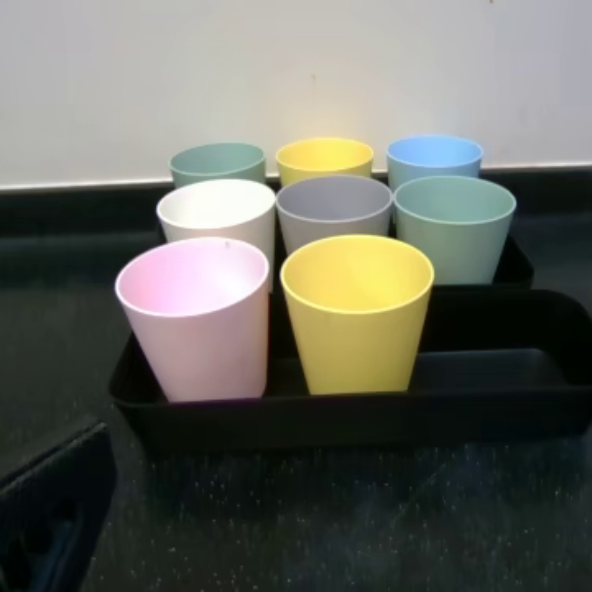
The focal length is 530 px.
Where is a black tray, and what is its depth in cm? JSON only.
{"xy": [515, 403], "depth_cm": 26.4}
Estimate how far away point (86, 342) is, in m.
0.379
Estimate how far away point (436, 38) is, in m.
0.458
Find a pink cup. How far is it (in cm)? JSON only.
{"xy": [198, 321], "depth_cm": 24.0}
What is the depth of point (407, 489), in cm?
26.5
